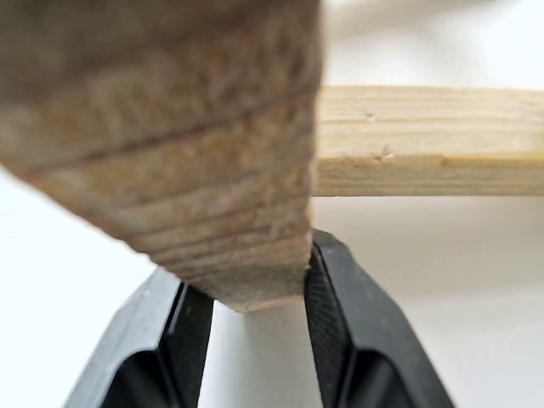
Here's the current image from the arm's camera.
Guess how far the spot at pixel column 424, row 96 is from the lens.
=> 8.1 centimeters.
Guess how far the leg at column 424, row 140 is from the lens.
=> 7.7 centimeters.
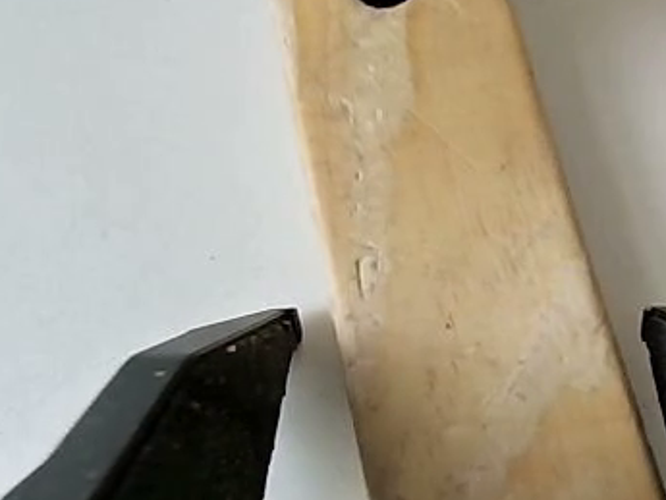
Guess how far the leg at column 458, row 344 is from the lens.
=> 7.9 centimeters.
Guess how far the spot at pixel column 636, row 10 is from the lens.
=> 11.6 centimeters.
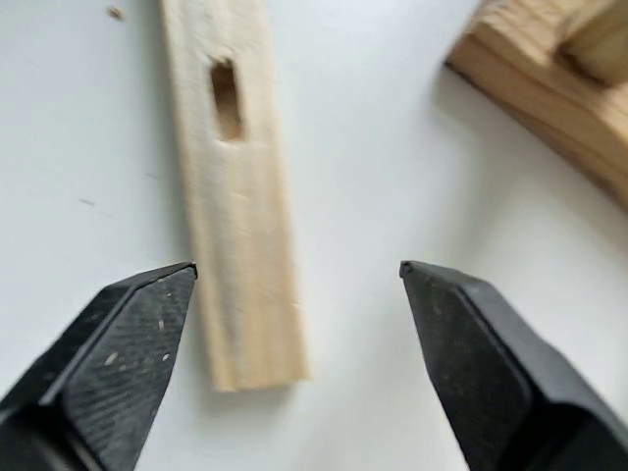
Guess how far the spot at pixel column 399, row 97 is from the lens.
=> 13.1 centimeters.
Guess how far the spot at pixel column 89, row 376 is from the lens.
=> 5.3 centimeters.
